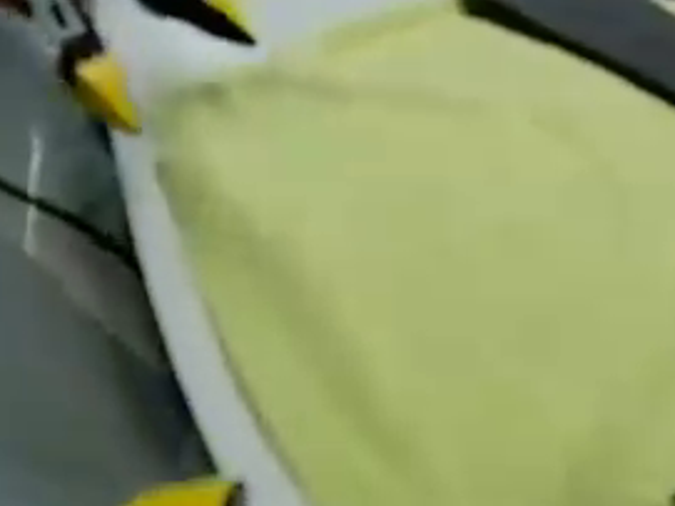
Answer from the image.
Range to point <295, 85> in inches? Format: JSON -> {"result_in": 12.4}
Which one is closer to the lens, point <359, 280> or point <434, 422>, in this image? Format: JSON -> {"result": "point <434, 422>"}
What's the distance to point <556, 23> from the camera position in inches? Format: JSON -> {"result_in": 11.7}
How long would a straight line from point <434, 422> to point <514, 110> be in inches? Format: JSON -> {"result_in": 6.7}
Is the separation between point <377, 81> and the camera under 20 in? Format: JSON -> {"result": true}
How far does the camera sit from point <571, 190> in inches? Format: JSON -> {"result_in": 7.9}
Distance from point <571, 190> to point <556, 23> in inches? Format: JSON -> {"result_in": 6.5}
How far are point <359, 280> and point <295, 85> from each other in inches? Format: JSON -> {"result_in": 6.7}
